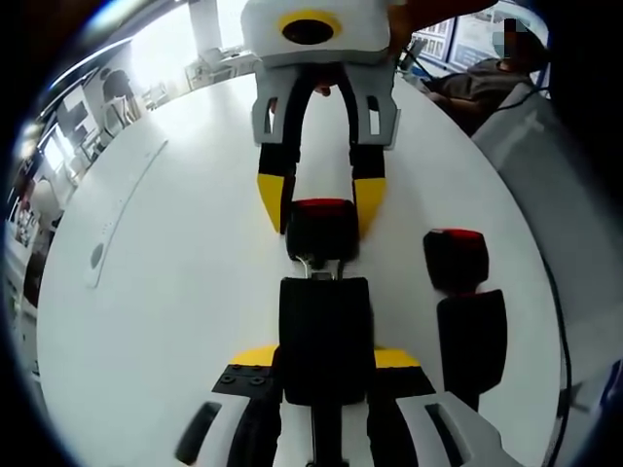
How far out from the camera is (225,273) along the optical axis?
151mm

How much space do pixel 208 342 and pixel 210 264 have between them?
0.07 m

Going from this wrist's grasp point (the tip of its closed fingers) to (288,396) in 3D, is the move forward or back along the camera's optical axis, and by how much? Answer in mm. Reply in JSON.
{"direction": "back", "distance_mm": 26}

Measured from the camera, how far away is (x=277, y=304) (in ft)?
0.46

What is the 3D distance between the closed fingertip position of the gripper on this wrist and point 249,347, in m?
0.05

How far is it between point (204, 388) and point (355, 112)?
8.61 inches

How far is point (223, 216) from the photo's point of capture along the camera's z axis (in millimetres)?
178

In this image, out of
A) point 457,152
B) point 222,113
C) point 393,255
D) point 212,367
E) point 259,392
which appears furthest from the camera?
point 222,113

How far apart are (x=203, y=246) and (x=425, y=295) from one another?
0.19 m

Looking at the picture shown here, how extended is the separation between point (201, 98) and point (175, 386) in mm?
651

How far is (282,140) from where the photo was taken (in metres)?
0.12

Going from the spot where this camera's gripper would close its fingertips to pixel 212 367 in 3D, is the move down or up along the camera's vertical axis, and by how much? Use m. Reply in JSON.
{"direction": "down", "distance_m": 0.026}

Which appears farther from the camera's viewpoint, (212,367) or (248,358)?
(212,367)

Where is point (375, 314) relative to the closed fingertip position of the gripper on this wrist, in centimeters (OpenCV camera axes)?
(3.4, -1.3, 1.9)

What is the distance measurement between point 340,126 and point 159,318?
307 millimetres

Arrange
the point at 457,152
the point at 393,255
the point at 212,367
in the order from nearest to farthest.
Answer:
1. the point at 212,367
2. the point at 393,255
3. the point at 457,152

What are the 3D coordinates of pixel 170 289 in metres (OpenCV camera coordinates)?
(-0.132, 0.035, 0.143)

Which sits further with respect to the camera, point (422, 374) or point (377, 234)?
point (377, 234)

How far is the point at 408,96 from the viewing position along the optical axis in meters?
0.34

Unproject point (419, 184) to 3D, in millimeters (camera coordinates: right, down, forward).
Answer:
(103, -69, 194)

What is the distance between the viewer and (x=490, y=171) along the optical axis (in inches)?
8.57

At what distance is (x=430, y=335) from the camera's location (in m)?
0.12

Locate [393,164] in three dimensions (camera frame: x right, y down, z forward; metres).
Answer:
(0.081, -0.095, 0.209)

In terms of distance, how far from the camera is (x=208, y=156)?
0.753ft

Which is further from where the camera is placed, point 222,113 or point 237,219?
point 222,113

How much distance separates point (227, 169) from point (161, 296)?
0.16 m

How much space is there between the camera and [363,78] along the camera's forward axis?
0.315 feet
